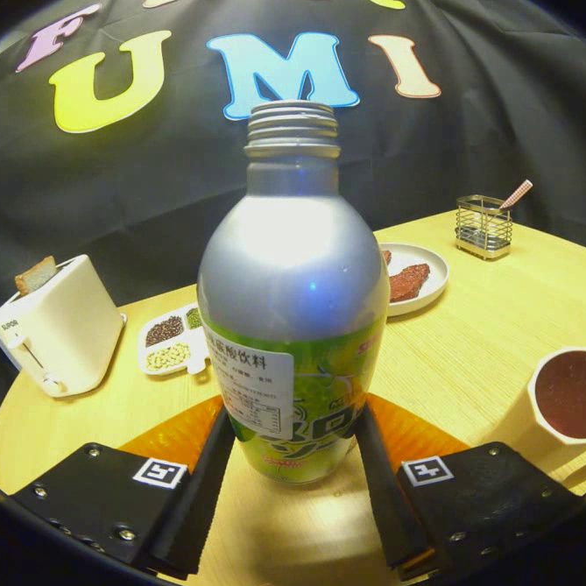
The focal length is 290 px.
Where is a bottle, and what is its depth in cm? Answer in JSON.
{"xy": [292, 308], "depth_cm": 6.9}
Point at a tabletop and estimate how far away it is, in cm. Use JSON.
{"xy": [499, 324], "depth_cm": 22.7}
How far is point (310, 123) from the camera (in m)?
0.07
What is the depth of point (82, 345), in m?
0.24
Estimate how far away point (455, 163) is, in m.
0.69
